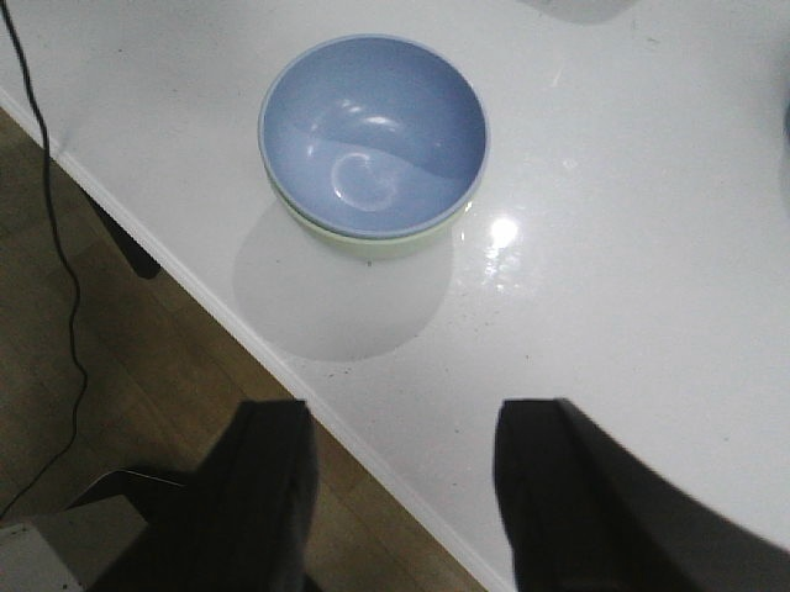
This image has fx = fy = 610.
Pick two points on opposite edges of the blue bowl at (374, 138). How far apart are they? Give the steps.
Real size ≈ 13.4 cm
Edge pixels: (259, 137), (486, 137)
Size in pixels = 486 − 259 = 227 px
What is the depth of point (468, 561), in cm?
32.5
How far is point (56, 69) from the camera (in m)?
0.466
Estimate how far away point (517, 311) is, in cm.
38.6
